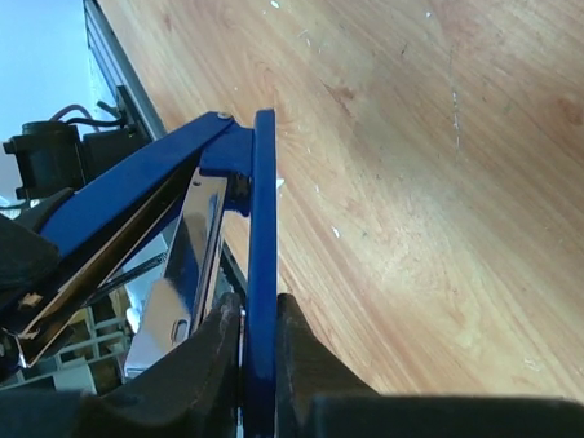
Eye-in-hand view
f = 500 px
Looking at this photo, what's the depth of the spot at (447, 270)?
19.9 centimeters
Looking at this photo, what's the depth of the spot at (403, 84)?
19.8 centimeters
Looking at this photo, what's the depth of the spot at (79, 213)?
15.7 centimeters
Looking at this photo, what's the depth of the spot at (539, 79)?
14.8 centimeters
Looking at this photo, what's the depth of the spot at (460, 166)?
18.2 centimeters
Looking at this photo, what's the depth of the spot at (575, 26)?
13.6 centimeters
